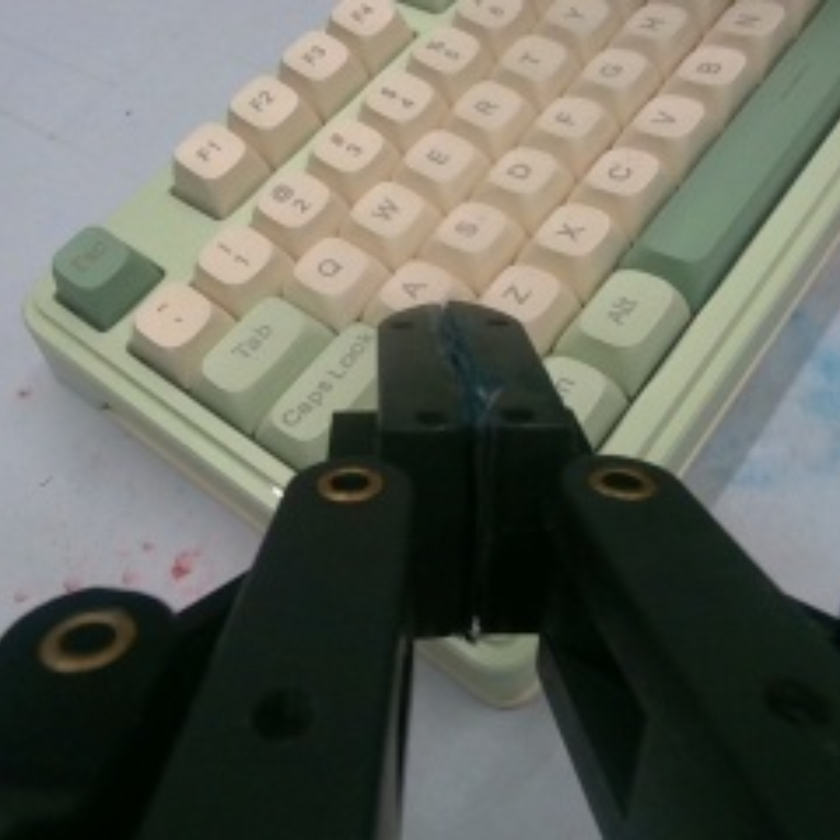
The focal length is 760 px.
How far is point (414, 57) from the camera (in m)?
0.184
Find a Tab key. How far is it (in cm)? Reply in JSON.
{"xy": [243, 348], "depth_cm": 15.2}
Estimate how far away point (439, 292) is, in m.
0.153
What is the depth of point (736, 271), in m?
0.150
